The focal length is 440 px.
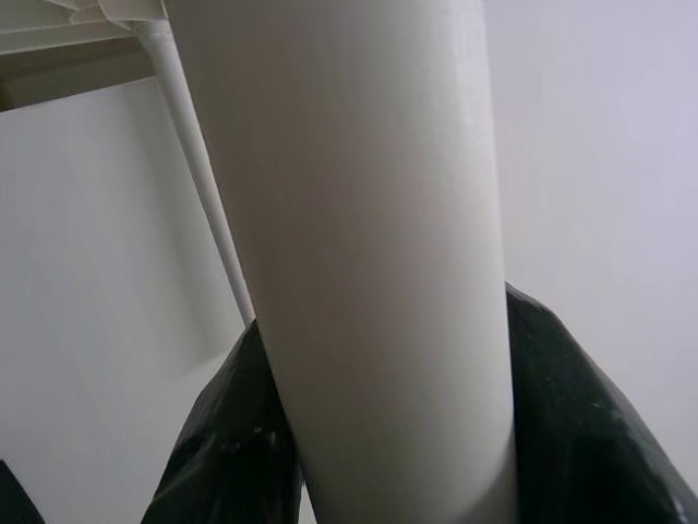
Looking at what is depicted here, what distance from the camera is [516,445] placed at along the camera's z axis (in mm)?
66

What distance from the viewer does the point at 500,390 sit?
60mm

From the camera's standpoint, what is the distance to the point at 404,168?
0.053 metres

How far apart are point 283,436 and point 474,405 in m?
0.026

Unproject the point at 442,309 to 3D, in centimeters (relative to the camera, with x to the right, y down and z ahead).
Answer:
(1.1, 0.7, 5.6)

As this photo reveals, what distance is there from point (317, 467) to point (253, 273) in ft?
0.098

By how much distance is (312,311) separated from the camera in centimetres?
5.6

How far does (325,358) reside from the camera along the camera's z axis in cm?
5.6

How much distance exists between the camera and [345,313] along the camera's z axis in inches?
2.15

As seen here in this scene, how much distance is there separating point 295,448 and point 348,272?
0.030 meters

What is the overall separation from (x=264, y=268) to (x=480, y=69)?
0.038 m

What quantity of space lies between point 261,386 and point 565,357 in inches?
1.72

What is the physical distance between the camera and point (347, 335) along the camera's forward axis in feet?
0.181

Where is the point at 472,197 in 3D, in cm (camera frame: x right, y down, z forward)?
(1.6, -0.8, 5.7)

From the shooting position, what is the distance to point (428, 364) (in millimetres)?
55

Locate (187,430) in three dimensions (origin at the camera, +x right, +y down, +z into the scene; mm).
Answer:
(-23, 25, 64)

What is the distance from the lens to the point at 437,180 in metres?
0.054
